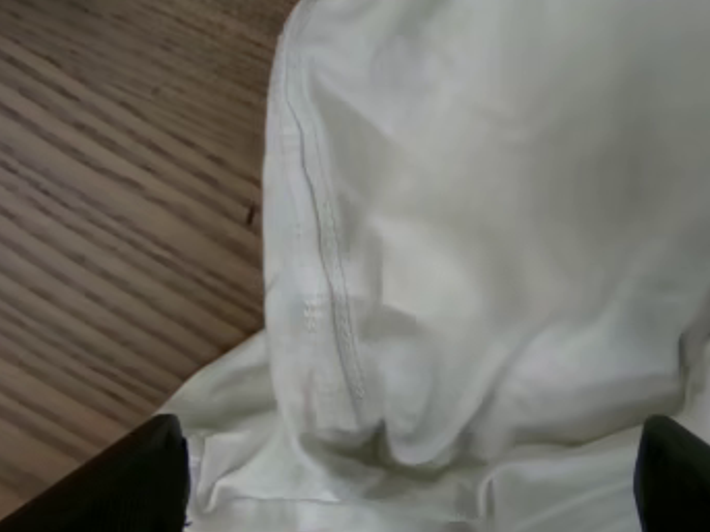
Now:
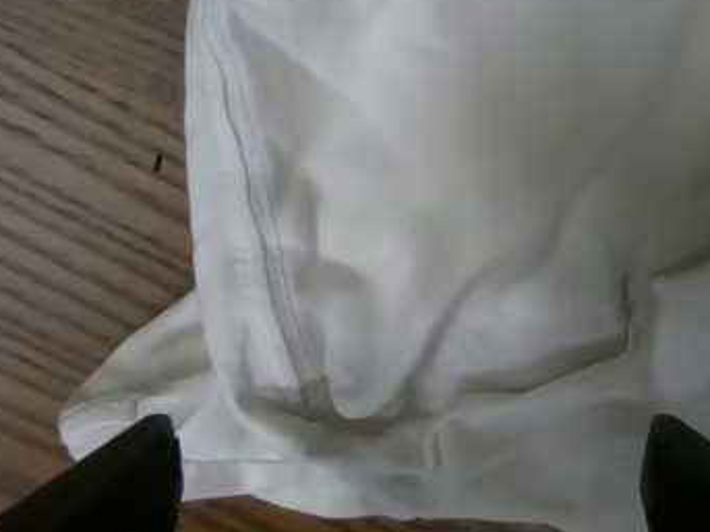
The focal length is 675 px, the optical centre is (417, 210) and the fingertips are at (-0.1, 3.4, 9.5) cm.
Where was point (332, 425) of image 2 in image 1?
[388, 469]
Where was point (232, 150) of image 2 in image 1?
[306, 202]
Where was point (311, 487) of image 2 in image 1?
[365, 530]
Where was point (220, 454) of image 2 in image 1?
[279, 493]
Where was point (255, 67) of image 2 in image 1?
[332, 127]
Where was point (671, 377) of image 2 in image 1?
out of view
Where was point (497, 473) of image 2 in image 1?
[549, 525]
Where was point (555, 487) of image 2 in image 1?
out of view
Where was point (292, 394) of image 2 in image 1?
[352, 437]
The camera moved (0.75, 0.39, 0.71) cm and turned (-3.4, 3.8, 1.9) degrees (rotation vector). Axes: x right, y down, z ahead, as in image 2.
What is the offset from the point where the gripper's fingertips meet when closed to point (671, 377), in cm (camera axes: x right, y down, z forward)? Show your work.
In image 1: out of view, so can't triangulate
Estimated depth ≈ 15.6 cm
Right of the camera = (x − centre x) × depth / focal length = (671 − 417) × 15.6 / 675 = 5.9 cm
Down from the camera = (y − centre y) × depth / focal length = (377 − 210) × 15.6 / 675 = 3.9 cm
From the fingertips = (right, down, depth) − fingertips = (5.9, 3.9, 15.6) − (-0.1, 3.4, 9.5) = (6.0, 0.5, 6.1) cm
Between the fingers? no
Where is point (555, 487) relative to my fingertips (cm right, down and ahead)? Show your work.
In image 1: out of view, so can't triangulate
Estimated depth ≈ 17.1 cm
Right of the camera = (x − centre x) × depth / focal length = (555 − 417) × 17.1 / 675 = 3.5 cm
Down from the camera = (y − centre y) × depth / focal length = (487 − 210) × 17.1 / 675 = 7.0 cm
From the fingertips = (right, down, depth) − fingertips = (3.5, 7.0, 17.1) − (-0.1, 3.4, 9.5) = (3.6, 3.6, 7.6) cm
Between the fingers? no
